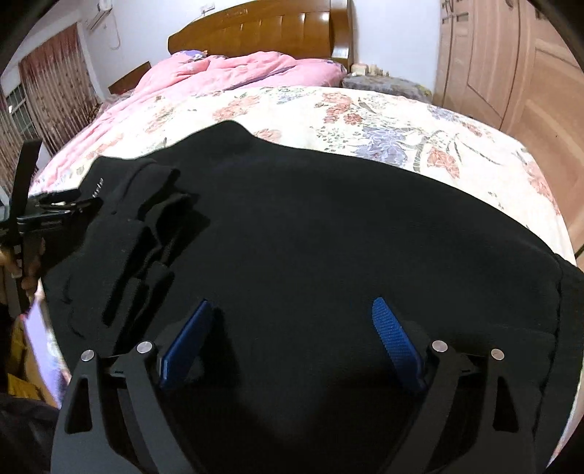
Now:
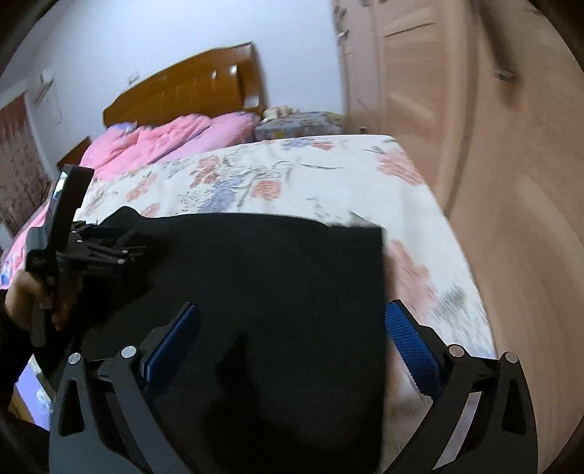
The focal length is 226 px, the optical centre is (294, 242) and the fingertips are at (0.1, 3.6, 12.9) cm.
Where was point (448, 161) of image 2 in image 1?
out of view
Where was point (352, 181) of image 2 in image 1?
[516, 187]
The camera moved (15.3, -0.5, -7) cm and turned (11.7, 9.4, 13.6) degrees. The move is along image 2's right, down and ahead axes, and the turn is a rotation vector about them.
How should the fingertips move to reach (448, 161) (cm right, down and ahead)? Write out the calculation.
Same point in image 1: out of view, so can't triangulate
Estimated depth ≈ 20.7 cm
Right of the camera ≈ 18.1 cm
Down from the camera ≈ -9.5 cm
Offset = (right, down, depth) - fingertips = (18.1, -9.5, 20.7) - (0.1, 3.6, 12.9) = (18.0, -13.1, 7.8) cm
Between the fingers? no
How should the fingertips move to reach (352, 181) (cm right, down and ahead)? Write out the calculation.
Same point in image 1: (516, 187)
Lens distortion: too large to triangulate
Estimated depth ≈ 30.8 cm
Right of the camera ≈ 8.2 cm
Down from the camera ≈ -8.7 cm
Offset = (right, down, depth) - fingertips = (8.2, -8.7, 30.8) - (0.1, 3.6, 12.9) = (8.1, -12.3, 17.9) cm
Between the fingers? no
